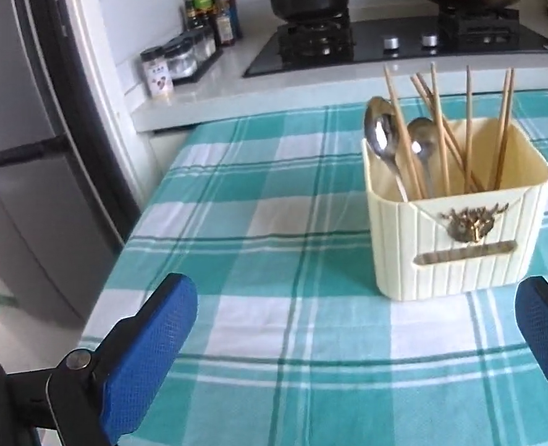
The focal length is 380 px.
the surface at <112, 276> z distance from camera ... 0.476 meters
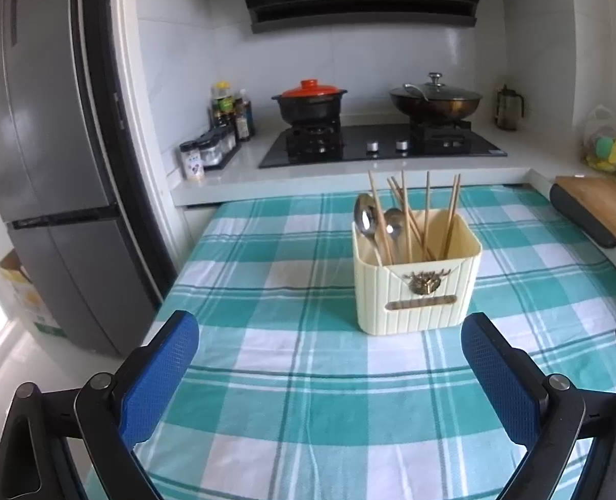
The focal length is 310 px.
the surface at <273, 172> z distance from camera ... 0.837 meters
